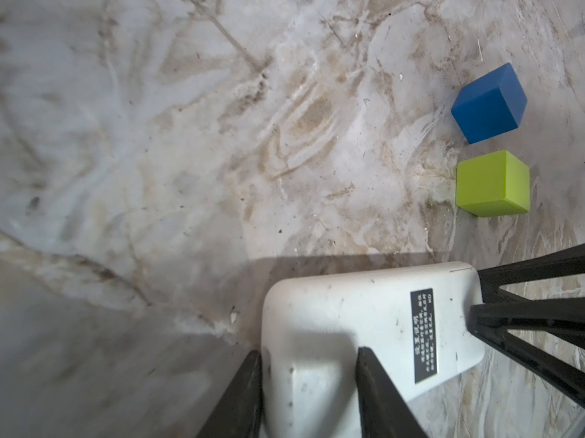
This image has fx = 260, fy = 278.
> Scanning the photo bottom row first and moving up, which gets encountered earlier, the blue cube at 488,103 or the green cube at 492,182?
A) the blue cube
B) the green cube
B
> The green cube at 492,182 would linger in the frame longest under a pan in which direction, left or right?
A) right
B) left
A
